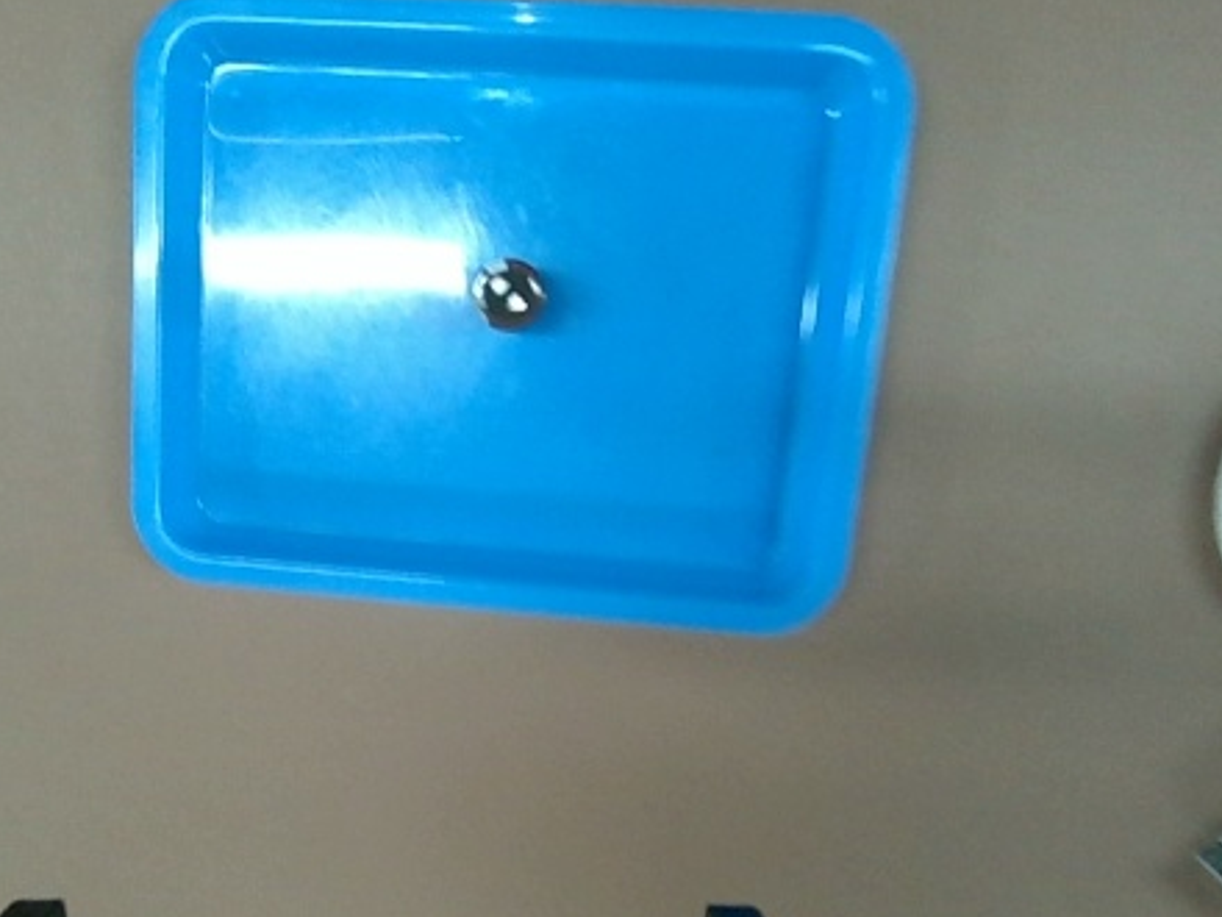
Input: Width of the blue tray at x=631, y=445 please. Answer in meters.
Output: 0.331 m
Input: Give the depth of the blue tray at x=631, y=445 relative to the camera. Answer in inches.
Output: 20.1 in
